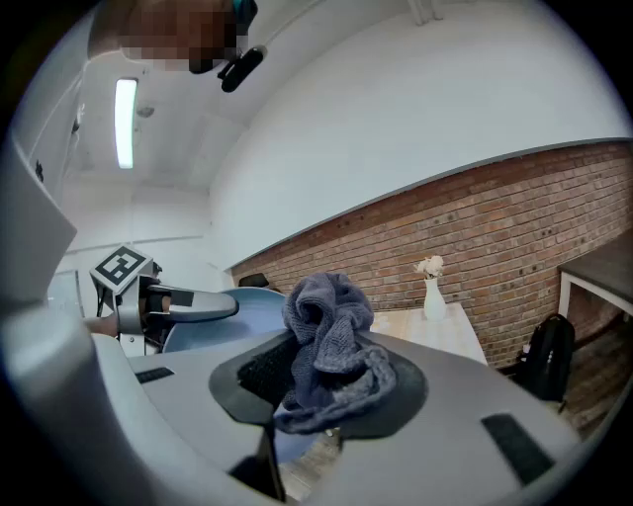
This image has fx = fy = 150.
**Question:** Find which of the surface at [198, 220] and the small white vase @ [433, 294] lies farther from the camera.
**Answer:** surface at [198, 220]

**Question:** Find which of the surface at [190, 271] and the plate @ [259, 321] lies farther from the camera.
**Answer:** surface at [190, 271]

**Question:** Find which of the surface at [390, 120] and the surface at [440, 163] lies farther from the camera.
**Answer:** surface at [390, 120]

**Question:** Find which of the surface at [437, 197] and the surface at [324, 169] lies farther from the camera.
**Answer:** surface at [324, 169]

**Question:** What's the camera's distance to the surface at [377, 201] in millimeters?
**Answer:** 1007

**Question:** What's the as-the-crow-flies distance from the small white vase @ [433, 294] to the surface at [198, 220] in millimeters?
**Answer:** 3913

